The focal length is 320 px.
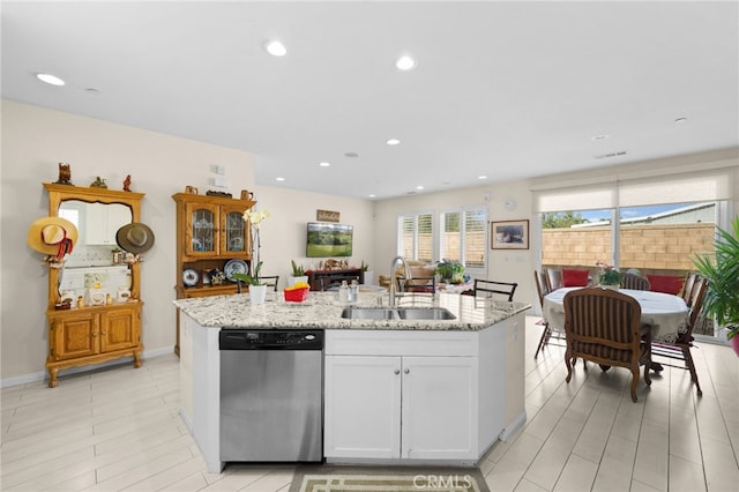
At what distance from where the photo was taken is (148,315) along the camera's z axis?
3.68 meters

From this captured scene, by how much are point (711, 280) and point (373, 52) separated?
3.13 m

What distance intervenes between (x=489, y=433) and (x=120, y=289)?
12.6ft

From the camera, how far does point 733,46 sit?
80.5 inches

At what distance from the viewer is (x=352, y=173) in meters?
5.79

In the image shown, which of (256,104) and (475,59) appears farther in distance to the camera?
(256,104)

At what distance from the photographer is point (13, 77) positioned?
254 cm

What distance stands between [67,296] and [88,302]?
0.18 metres

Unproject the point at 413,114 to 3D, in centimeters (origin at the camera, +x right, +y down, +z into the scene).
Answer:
(45, -132, 319)

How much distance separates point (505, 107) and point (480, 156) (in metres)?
1.68

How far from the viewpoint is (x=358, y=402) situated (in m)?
1.84

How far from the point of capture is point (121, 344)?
330 centimetres

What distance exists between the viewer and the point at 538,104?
2.92 m

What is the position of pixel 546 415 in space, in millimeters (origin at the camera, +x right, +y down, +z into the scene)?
(1403, 1339, 2498)

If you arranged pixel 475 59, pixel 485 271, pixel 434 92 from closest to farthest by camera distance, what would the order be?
pixel 475 59 < pixel 434 92 < pixel 485 271

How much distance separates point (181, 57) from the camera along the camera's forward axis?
2234 mm

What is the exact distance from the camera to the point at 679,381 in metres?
3.11

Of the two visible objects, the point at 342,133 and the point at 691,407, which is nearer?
the point at 691,407

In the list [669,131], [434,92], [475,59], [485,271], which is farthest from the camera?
[485,271]

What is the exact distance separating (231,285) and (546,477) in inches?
147

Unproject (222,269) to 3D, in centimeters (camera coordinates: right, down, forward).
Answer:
(-197, 32, 423)

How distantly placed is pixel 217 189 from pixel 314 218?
3824 mm

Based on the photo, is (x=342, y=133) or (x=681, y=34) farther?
(x=342, y=133)
